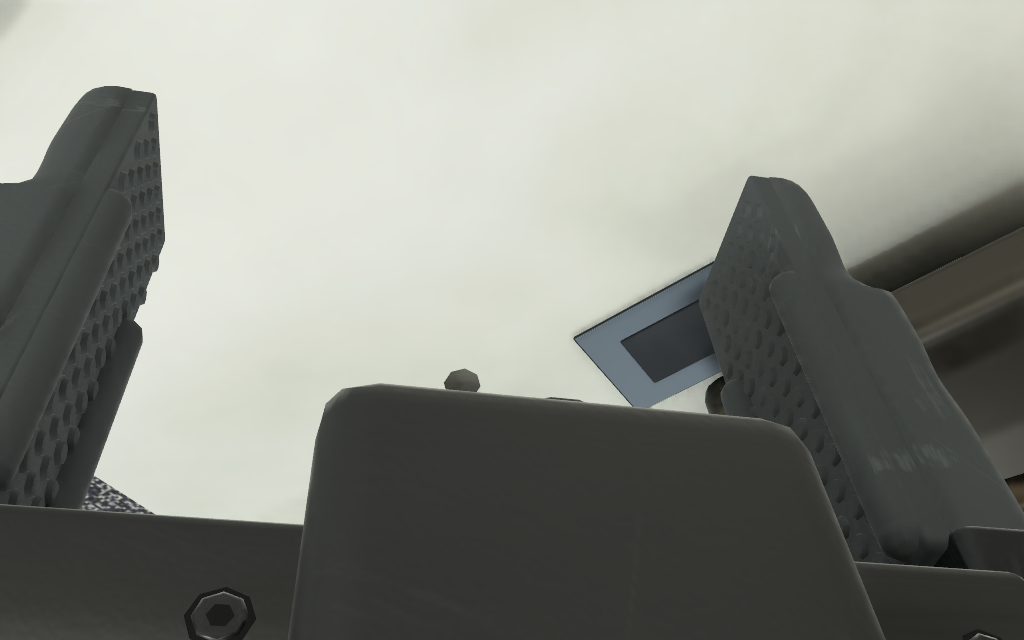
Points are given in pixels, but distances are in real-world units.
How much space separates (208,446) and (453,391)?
0.381 m

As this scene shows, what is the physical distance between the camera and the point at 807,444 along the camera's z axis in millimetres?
126

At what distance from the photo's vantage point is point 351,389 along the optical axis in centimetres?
5.6

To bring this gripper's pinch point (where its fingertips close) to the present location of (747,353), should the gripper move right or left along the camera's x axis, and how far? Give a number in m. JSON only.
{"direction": "right", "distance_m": 0.047}

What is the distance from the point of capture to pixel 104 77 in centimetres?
29.9

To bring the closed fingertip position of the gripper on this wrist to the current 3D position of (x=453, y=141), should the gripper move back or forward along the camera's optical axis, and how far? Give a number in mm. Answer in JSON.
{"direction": "forward", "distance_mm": 165}

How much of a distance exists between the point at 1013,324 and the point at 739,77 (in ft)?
0.438

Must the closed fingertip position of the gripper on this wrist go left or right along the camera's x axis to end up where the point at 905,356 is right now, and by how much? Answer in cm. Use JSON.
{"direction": "right", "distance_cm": 6.1}

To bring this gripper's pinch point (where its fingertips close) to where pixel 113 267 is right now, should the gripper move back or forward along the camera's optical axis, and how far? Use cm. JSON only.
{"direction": "back", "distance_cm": 3.3}

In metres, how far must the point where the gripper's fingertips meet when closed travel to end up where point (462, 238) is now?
0.192

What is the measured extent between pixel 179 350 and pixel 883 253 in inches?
11.12

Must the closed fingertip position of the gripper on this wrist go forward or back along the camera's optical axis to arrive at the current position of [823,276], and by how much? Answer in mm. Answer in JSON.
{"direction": "back", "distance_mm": 23}

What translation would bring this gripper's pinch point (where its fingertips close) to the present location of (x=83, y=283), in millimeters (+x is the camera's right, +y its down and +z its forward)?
(-39, 15, -50)

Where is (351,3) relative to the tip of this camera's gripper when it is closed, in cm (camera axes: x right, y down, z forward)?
(-4.0, -7.9, 13.2)

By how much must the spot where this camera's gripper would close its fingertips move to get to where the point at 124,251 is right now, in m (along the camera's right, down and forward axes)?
(-0.045, 0.009, -0.026)

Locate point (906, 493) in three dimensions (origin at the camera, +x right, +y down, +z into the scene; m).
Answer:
(0.044, 0.019, 0.104)

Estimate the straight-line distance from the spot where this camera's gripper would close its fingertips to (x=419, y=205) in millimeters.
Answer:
184

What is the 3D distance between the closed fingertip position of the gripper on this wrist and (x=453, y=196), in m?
0.181

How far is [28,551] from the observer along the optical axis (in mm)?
67

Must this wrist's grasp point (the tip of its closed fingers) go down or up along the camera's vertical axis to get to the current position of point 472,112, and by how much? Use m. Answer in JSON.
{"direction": "up", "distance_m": 0.051}
